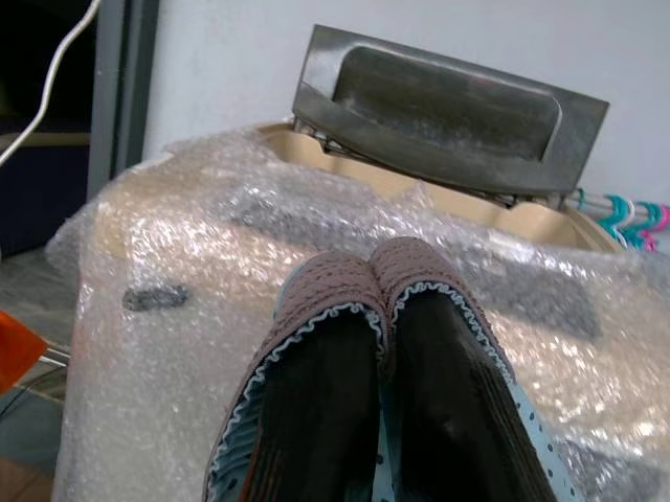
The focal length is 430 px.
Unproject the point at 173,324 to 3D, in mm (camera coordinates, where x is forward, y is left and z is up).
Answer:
(324, 124, -60)

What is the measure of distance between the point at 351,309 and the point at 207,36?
0.899 meters

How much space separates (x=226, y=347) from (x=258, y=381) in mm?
269

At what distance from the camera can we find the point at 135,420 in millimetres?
338

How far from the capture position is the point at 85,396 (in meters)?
0.353

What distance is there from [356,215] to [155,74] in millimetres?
728

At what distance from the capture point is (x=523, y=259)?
328 millimetres

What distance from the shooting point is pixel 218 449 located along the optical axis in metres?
0.067

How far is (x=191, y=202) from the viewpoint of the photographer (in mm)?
333

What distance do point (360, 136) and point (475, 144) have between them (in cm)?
17.2

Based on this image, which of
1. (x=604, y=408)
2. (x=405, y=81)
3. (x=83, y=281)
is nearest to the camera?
(x=604, y=408)

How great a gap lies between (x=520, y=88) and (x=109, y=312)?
579 millimetres

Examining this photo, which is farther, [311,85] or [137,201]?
[311,85]

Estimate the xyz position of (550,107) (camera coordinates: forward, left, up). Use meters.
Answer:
(0.593, -0.297, 0.194)

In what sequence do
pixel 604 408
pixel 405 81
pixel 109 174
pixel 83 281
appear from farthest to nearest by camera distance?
1. pixel 109 174
2. pixel 405 81
3. pixel 83 281
4. pixel 604 408

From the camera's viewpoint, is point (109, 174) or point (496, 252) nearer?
point (496, 252)

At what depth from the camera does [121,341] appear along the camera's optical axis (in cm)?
33.5

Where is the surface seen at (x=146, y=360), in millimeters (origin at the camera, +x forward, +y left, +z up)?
(331, 149, -89)

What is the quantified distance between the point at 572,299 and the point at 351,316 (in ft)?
0.982

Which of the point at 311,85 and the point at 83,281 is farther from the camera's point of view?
the point at 311,85

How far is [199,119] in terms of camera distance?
867mm

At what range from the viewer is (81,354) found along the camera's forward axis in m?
0.351

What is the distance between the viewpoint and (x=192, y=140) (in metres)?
0.406
